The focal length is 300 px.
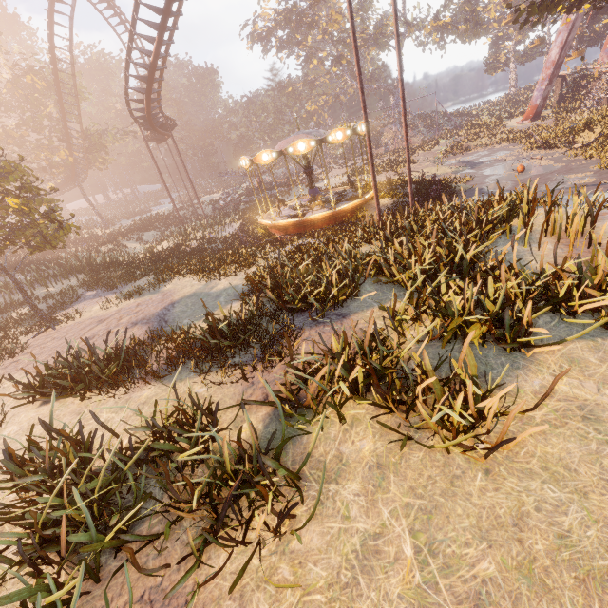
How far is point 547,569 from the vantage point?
2.78 meters

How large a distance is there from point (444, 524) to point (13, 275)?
14.7 m

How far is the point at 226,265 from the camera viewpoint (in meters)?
13.5

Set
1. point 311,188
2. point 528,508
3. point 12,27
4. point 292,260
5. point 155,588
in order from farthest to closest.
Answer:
point 12,27
point 311,188
point 292,260
point 155,588
point 528,508

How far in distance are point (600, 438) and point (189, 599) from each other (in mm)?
5011

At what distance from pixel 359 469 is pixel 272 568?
1.47 metres

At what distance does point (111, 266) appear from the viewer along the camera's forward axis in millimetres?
18078

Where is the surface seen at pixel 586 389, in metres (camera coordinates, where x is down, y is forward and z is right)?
(1.18, 4.17, 3.87)

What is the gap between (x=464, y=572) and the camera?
2.91 meters

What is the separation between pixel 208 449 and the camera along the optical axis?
4.78m

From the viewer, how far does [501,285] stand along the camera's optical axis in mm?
5914

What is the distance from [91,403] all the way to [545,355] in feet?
29.0

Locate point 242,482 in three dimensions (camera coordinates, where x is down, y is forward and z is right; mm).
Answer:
(2385, 4070, -820)

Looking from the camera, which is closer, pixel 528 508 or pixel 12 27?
pixel 528 508

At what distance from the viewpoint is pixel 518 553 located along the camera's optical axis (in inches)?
115

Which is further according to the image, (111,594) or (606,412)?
(606,412)

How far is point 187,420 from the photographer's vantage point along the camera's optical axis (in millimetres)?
5035

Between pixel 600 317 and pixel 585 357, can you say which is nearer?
pixel 585 357

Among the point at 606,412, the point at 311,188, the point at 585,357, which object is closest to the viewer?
the point at 606,412

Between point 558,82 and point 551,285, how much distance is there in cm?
4538

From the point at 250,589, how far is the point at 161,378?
4.86m

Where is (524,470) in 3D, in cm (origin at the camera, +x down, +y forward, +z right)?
(193, 352, 256)

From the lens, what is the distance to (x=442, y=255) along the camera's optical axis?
735 centimetres
